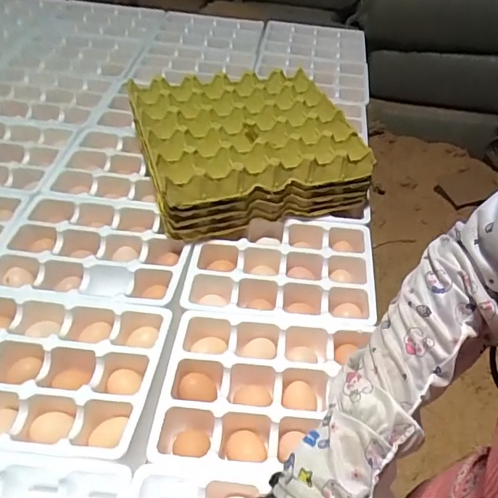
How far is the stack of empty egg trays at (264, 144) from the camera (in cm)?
70.6
